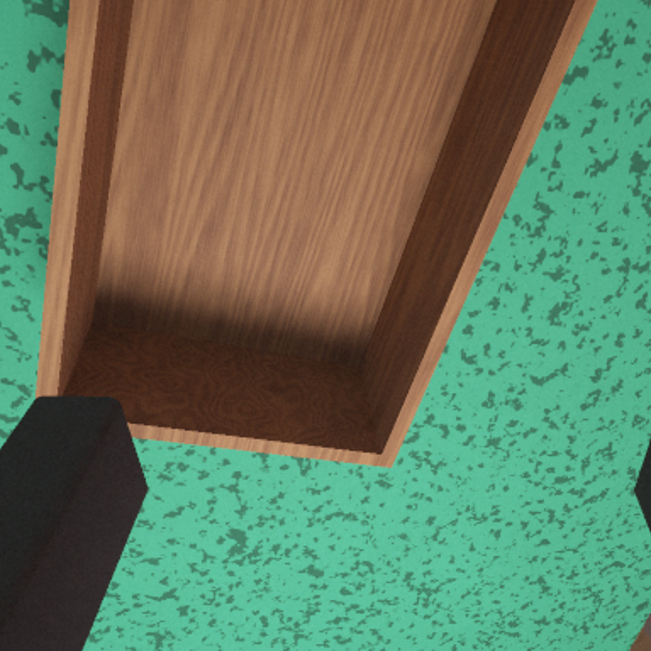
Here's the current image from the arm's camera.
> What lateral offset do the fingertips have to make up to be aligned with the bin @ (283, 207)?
0.044 metres left
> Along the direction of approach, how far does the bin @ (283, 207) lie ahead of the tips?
0.167 metres
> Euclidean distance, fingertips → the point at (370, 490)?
0.268 metres
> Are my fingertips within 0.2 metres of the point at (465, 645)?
no
